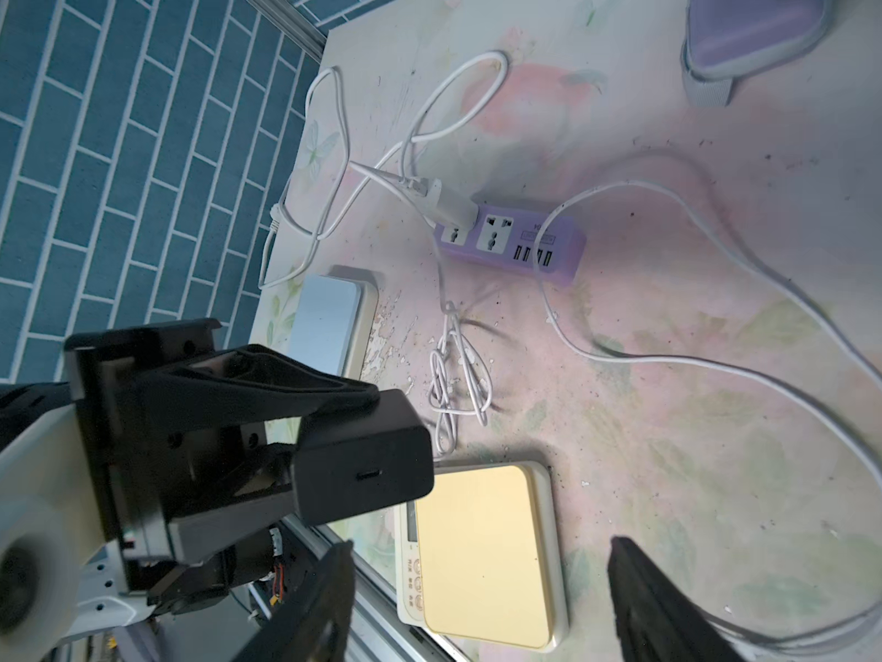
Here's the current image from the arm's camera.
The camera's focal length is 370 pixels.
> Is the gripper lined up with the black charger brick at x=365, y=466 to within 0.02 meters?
no
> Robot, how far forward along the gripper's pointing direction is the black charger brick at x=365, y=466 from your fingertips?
33 millimeters
